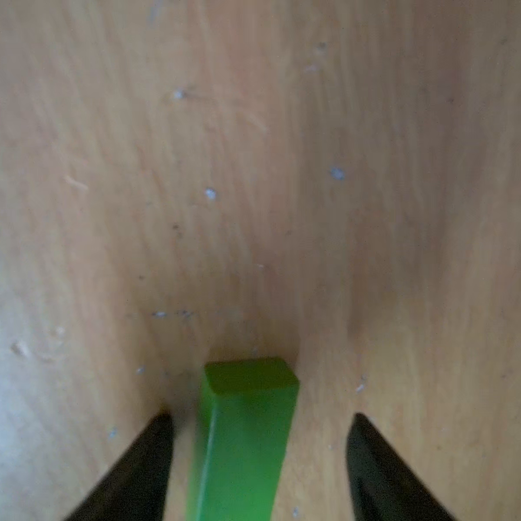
Operator: Give the horizontal offset in the image from the fingertips to the green block located at (243, 455).
Robot: Left by 3 millimeters
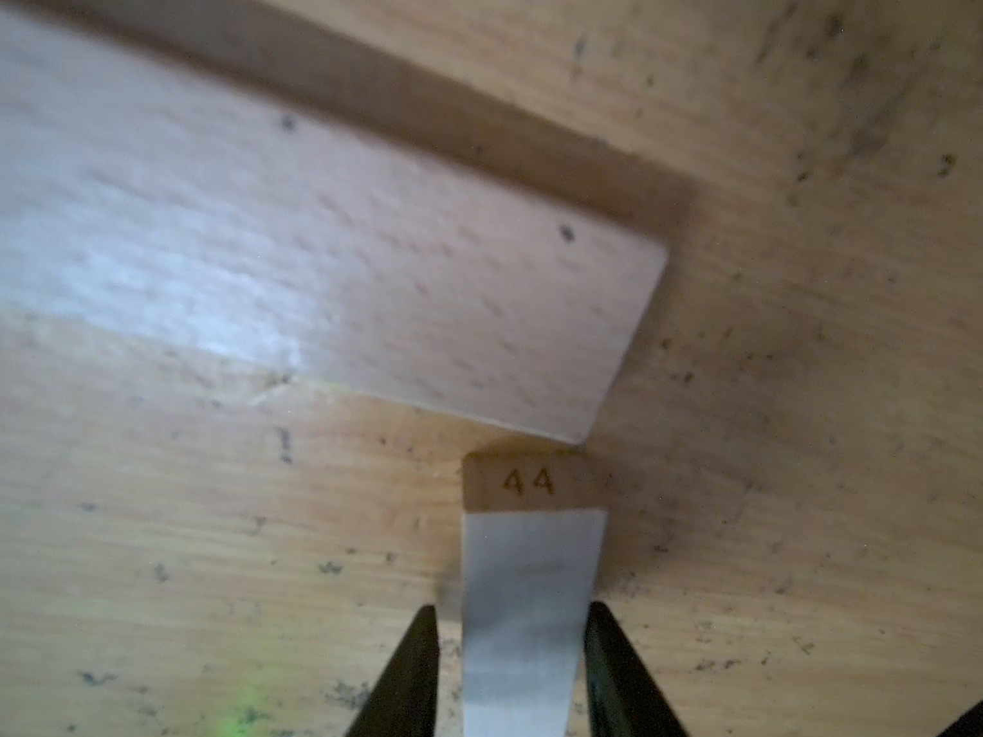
Operator: Give the horizontal offset in the image from the fingertips to the plain block located at (527, 483).
Robot: Right by 5 millimeters
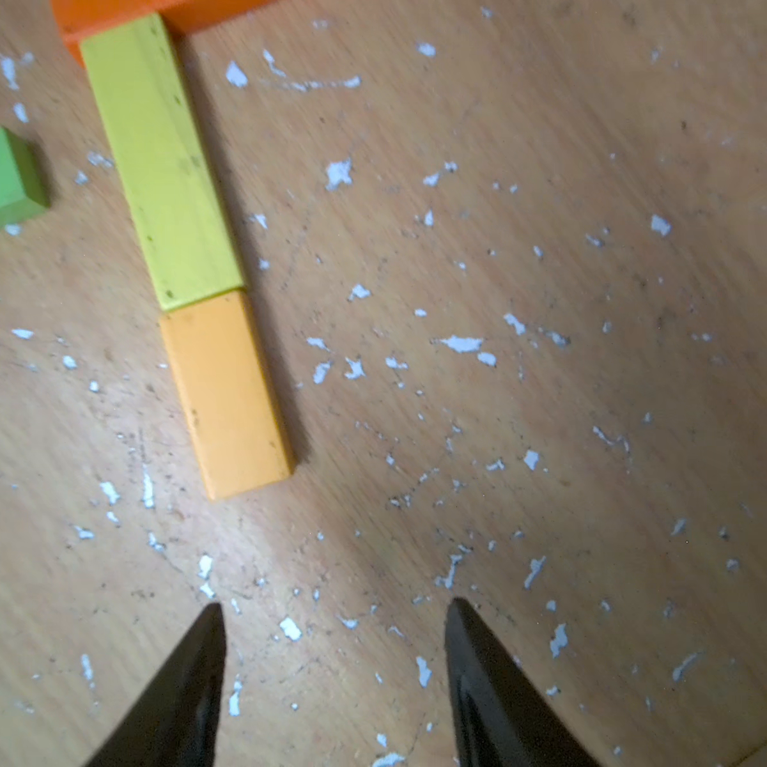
Operator: Give the horizontal offset in the image from the fingertips to the amber block.
Robot: Left by 31 millimeters
